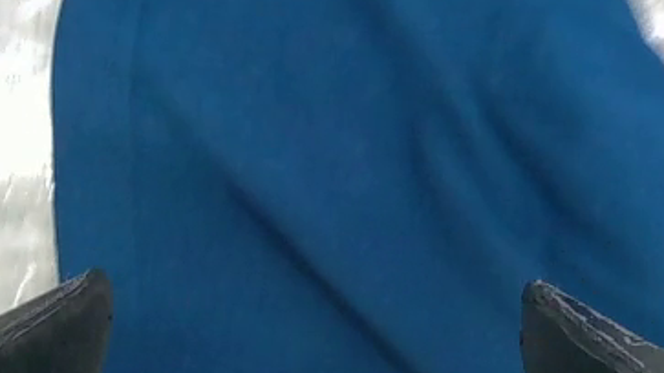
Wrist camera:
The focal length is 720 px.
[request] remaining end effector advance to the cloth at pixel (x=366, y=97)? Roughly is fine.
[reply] 117 millimeters
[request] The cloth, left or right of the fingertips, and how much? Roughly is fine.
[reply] right 14 millimeters
